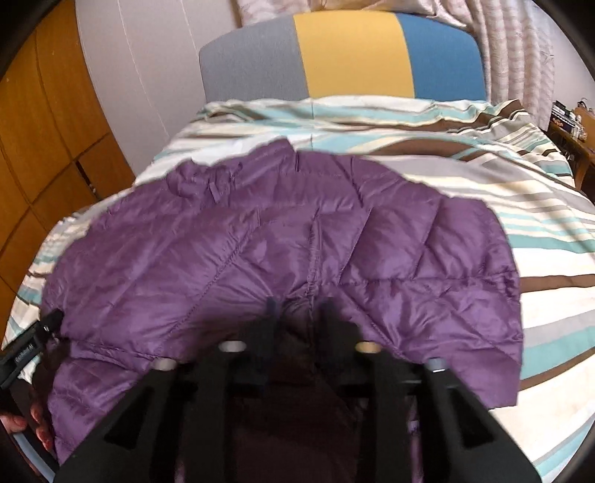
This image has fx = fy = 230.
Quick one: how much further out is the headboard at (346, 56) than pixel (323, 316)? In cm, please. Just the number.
45.2
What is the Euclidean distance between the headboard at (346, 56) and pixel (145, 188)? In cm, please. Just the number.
73.6
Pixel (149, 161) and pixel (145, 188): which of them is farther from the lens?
pixel (149, 161)
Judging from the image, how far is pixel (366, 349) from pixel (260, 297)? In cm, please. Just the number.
8.4
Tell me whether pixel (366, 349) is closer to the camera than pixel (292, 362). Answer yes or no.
yes
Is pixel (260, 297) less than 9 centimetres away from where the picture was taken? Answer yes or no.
no
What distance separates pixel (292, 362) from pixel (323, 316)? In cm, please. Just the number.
3.6
